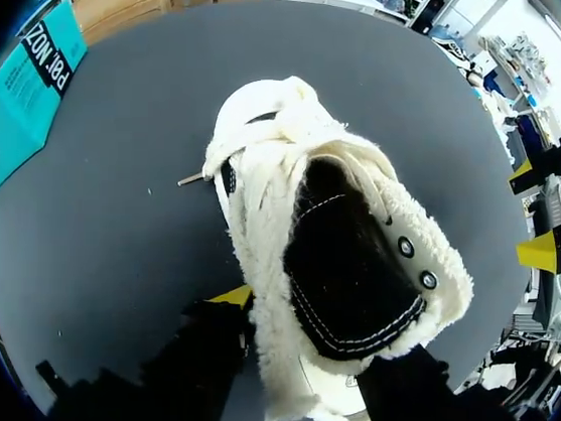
The z-distance from the camera to the point at (x=226, y=202) is 145 mm.
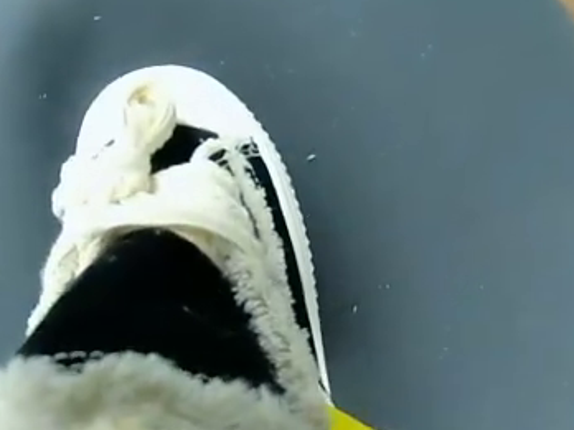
The z-distance from the camera to the point at (x=83, y=33) is 198 mm.
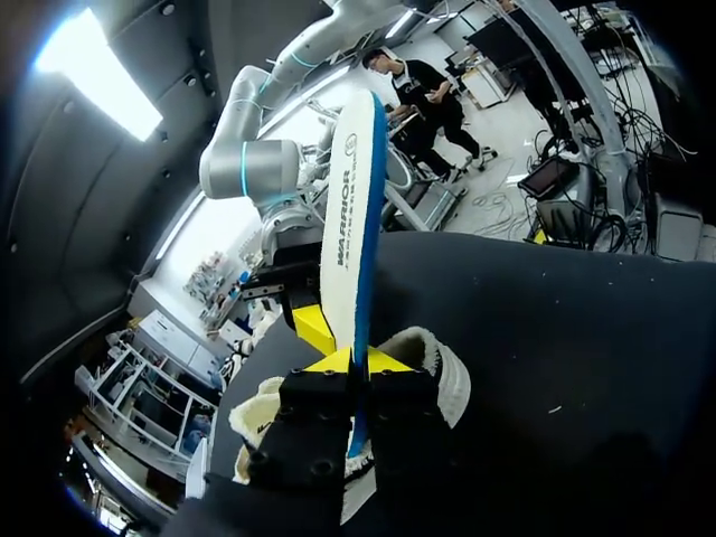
The z-distance from the camera to the point at (x=392, y=384) is 77 mm.
